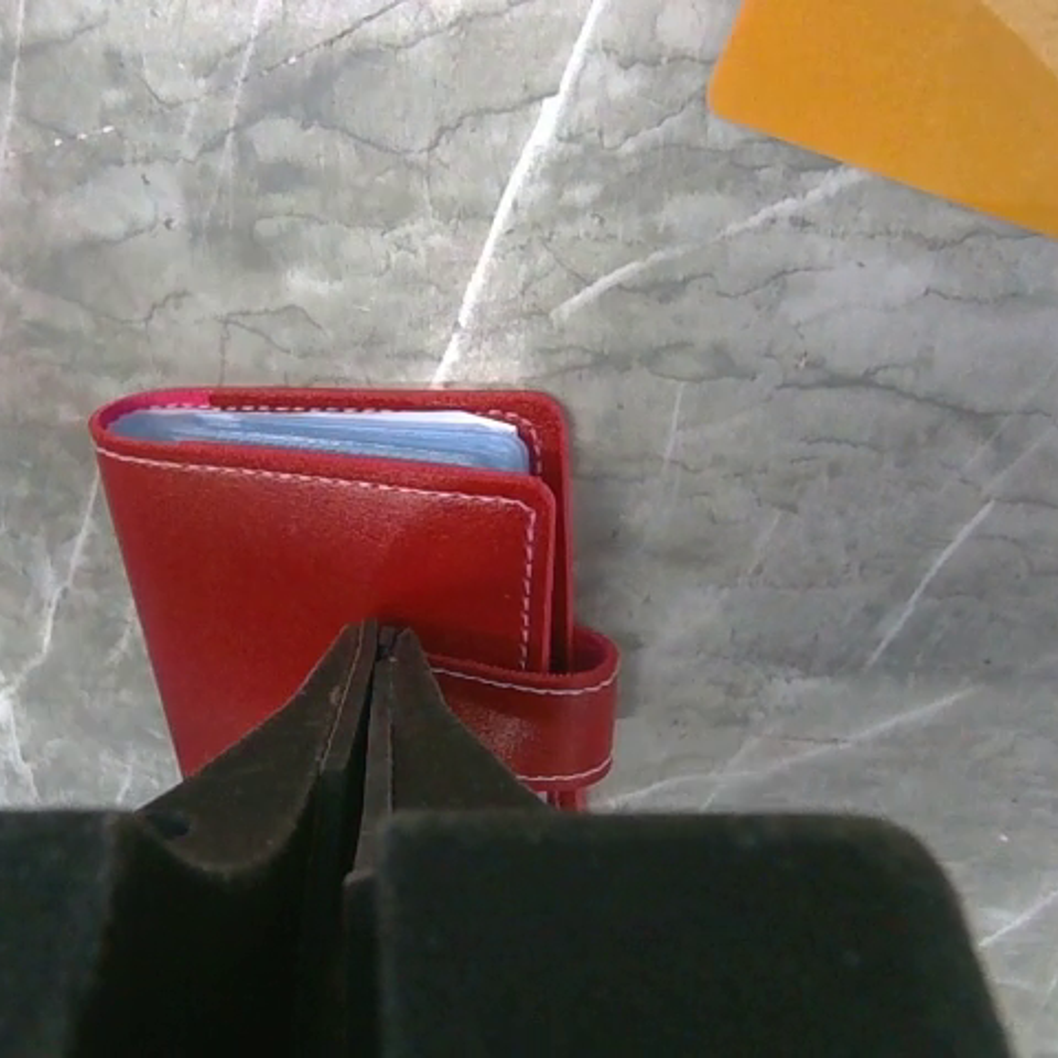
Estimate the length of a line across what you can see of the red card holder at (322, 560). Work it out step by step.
Physical size ≈ 7.3 cm
Edge pixels: (135, 598), (574, 598)
Size in pixels = 574 - 135 = 439 px
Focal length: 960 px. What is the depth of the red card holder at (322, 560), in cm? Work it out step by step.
Depth = focal length × physical size / size in pixels = 960 × 7.3 / 439 = 16.0 cm
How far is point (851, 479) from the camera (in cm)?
13.2
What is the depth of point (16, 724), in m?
0.224
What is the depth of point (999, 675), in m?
0.139
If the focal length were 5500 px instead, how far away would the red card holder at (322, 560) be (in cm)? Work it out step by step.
Depth = focal length × physical size / size in pixels = 5500 × 7.3 / 439 = 91.5 cm
